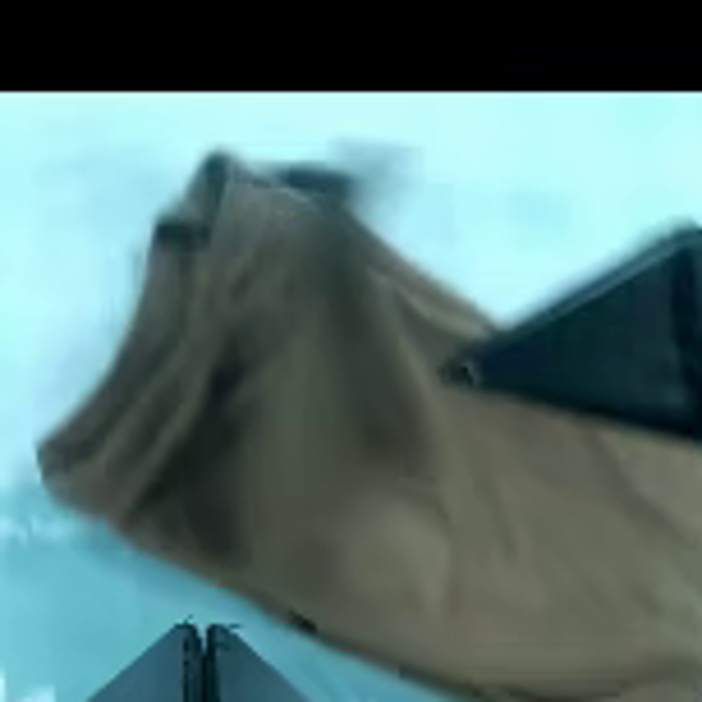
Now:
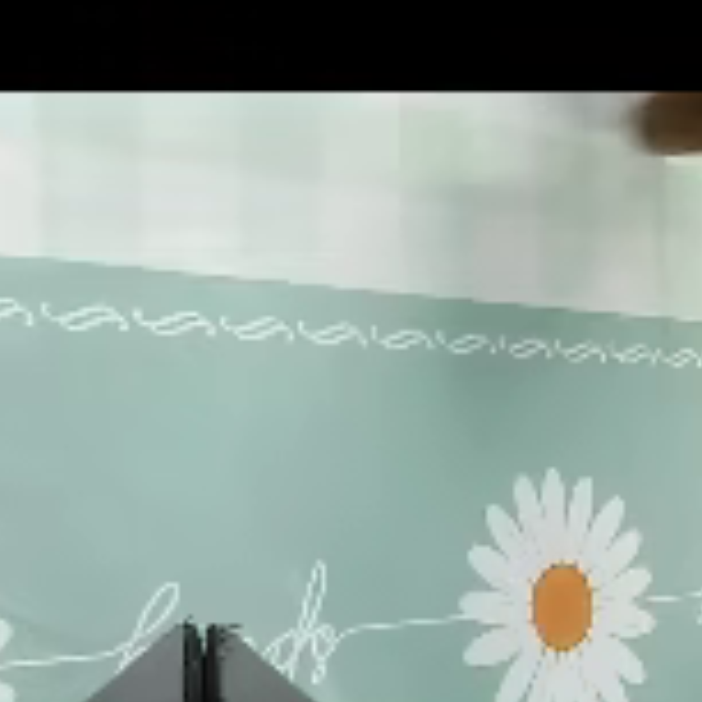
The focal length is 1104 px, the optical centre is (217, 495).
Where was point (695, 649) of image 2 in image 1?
out of view
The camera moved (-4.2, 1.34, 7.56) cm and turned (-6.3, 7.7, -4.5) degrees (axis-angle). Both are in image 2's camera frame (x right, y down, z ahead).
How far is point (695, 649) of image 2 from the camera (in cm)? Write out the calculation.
Same point in image 1: out of view, so can't triangulate
Depth by eye: about 51.9 cm
